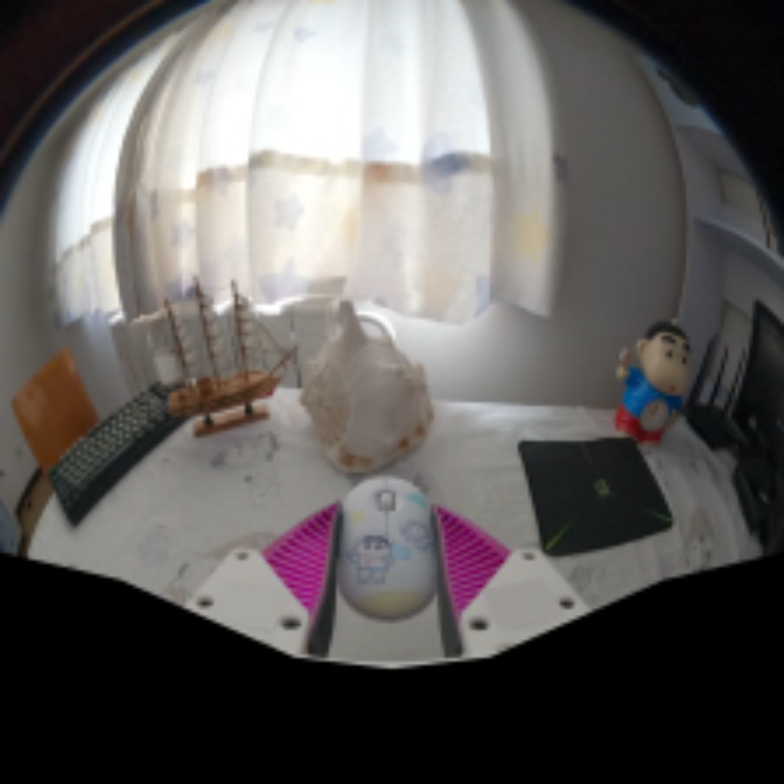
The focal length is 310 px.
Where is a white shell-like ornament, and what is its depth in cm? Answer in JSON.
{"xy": [369, 407], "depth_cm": 35.8}
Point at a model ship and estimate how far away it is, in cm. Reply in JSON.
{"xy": [222, 400], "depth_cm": 40.4}
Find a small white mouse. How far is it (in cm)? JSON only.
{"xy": [386, 568], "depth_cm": 10.4}
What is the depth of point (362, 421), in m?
0.365
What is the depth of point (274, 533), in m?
0.290
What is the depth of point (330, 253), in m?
0.640
